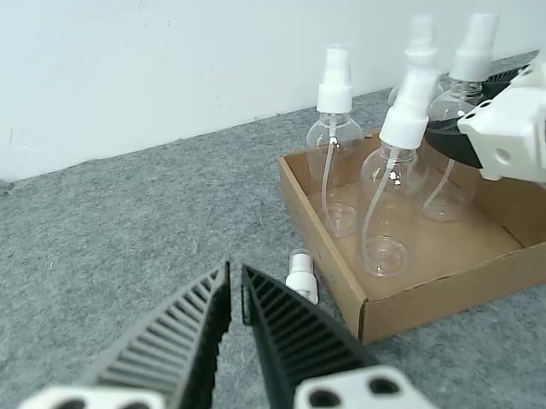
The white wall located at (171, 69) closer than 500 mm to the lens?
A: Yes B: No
A

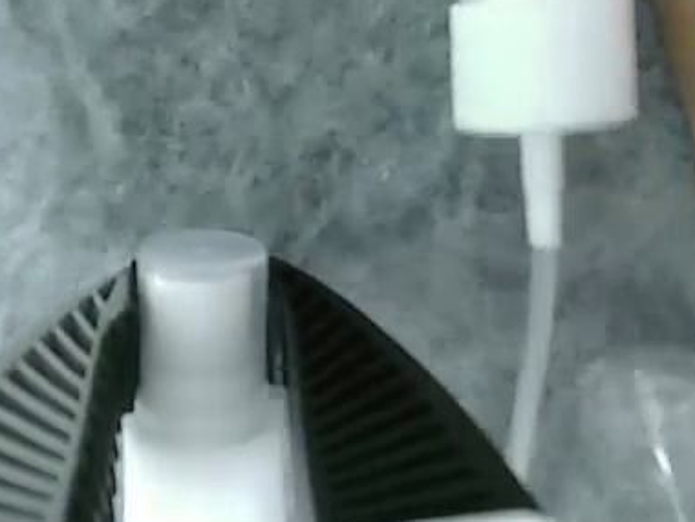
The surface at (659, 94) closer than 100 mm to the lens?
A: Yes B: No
B

